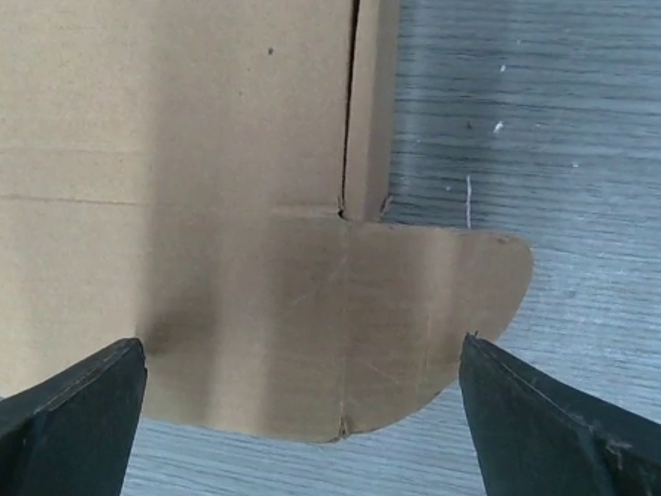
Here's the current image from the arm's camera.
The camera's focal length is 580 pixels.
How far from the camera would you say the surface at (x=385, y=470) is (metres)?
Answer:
about 0.210 metres
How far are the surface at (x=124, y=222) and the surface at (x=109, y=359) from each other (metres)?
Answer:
about 0.036 metres
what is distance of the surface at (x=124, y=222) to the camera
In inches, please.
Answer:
about 5.7 inches
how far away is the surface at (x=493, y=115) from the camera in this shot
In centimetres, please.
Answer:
about 18.7 centimetres
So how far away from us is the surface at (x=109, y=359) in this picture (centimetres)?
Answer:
about 12.6 centimetres
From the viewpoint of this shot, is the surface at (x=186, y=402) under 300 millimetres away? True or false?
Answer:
true
